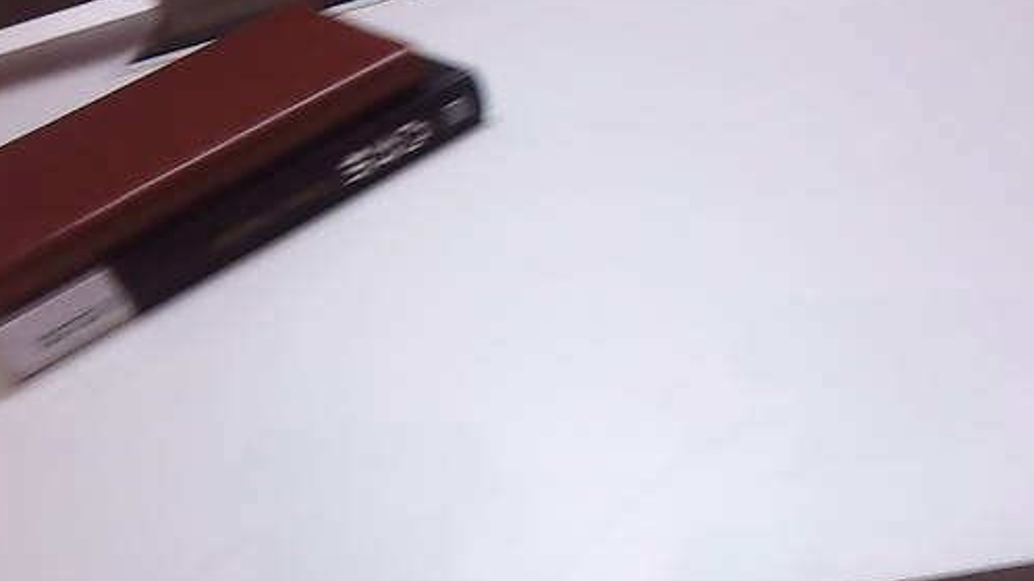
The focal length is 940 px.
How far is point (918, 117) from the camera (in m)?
0.371
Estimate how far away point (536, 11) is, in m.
0.567
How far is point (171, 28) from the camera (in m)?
0.750
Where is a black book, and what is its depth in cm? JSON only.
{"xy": [196, 243], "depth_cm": 41.9}
